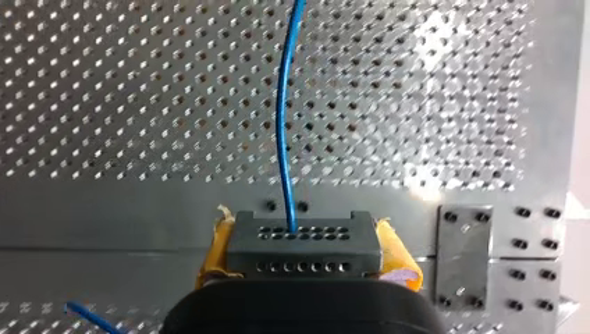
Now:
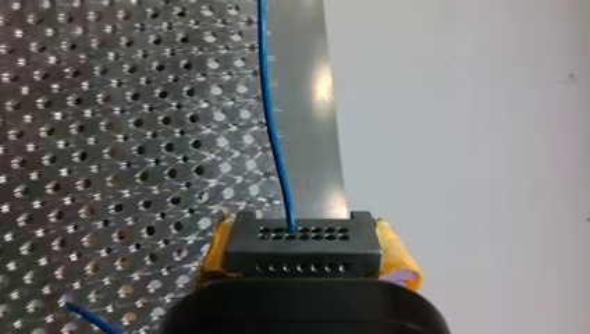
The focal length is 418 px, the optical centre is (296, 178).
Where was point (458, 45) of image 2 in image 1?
out of view
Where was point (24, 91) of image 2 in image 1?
out of view
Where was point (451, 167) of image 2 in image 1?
out of view
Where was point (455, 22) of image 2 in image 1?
out of view
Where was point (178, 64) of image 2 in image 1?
out of view
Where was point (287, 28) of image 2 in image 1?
out of view
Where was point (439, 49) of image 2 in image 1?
out of view
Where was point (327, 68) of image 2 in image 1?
out of view
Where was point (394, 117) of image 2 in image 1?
out of view
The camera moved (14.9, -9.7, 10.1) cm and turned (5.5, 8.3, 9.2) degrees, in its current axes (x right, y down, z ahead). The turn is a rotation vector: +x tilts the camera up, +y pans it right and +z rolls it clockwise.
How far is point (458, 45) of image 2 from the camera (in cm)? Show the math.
Match in image 1: out of view, so can't triangulate
Depth by eye ≈ 36.3 cm
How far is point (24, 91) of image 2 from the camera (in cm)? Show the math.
Match in image 1: out of view, so can't triangulate
Depth by eye ≈ 29.6 cm
